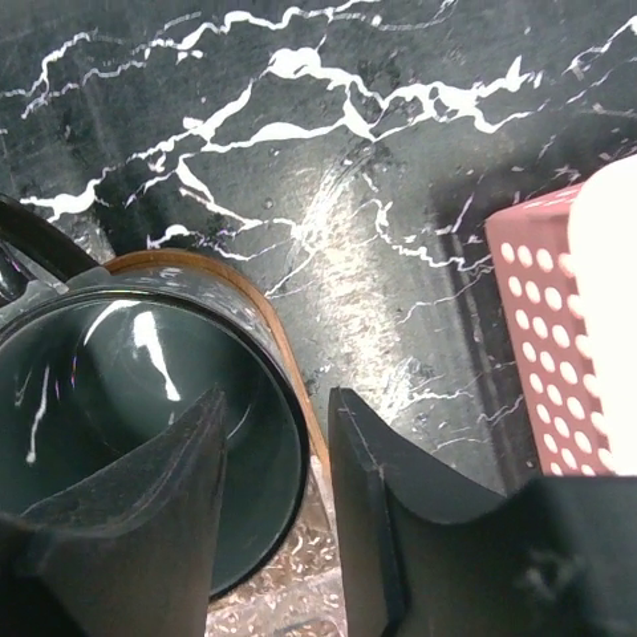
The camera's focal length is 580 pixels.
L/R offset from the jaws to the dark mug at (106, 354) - left 0.051 m
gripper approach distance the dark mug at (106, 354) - 0.033 m
